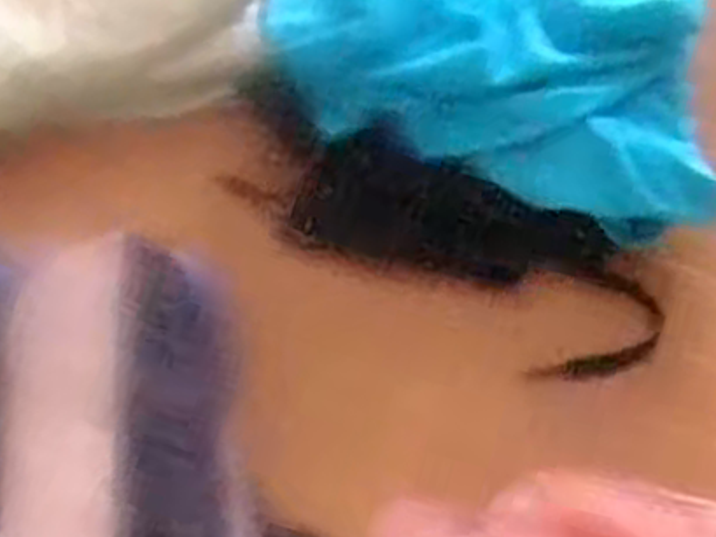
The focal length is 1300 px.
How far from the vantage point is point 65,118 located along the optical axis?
85.6 centimetres

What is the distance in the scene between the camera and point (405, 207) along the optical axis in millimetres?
802

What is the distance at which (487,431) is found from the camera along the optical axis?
2.494 feet

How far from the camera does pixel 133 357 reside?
0.694m

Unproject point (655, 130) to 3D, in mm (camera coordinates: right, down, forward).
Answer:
(183, -85, 795)

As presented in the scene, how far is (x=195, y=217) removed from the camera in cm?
82.0

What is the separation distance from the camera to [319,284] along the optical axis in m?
0.803

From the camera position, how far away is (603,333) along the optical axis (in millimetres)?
776

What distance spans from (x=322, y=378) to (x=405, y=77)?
0.193 meters

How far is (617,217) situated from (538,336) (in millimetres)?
88

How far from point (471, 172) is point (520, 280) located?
0.240ft

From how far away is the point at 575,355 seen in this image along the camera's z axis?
0.773 meters

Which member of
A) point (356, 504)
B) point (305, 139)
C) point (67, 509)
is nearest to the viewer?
point (67, 509)

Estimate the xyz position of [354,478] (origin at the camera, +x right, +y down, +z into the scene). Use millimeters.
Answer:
(-2, 122, 751)

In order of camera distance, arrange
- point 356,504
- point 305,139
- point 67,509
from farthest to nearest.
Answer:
point 305,139, point 356,504, point 67,509

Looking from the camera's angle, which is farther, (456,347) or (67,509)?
(456,347)

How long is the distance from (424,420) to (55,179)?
0.933 feet

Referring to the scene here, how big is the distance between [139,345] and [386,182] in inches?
7.73

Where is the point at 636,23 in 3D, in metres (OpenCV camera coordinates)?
(0.168, -0.148, 0.785)

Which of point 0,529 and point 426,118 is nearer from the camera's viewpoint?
point 0,529

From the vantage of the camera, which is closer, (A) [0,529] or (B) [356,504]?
(A) [0,529]

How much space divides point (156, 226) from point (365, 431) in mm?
187

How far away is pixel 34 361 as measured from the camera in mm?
704
